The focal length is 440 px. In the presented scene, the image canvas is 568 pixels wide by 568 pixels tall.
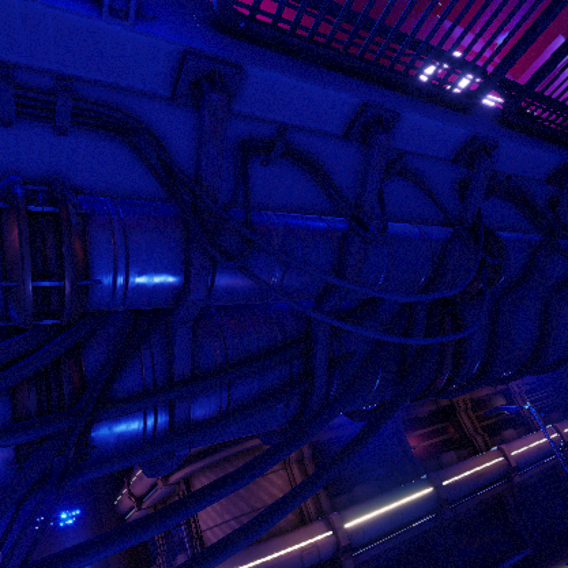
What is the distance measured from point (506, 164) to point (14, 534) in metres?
25.2

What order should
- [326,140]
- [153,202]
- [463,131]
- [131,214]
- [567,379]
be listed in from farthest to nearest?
[567,379] → [463,131] → [326,140] → [153,202] → [131,214]

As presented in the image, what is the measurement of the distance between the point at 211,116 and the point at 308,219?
5.06 ft

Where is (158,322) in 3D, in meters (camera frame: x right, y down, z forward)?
(-1.15, 0.37, 4.01)

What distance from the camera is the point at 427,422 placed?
65.1 feet

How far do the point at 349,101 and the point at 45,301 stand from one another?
9.01ft

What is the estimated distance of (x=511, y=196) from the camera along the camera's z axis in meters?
6.05

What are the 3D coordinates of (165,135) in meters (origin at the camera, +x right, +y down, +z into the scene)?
(-0.89, -1.09, 3.42)

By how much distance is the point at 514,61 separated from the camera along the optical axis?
14.1 ft

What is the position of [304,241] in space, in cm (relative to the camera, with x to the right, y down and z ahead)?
(19, -36, 402)

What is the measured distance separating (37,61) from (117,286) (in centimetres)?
140

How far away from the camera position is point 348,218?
3.81m

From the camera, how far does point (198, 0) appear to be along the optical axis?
326 cm

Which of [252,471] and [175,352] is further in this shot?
[175,352]

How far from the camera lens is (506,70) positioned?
434 cm

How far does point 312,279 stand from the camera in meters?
4.12

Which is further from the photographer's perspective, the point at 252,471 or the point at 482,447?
the point at 482,447

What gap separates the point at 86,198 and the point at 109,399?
5.23 ft

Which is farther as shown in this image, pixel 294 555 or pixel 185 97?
pixel 294 555

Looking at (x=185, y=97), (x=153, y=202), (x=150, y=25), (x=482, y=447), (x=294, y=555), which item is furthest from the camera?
(x=482, y=447)

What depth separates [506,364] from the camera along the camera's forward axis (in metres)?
7.03

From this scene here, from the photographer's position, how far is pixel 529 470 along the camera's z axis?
19729 mm

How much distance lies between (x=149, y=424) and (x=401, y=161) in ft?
11.6
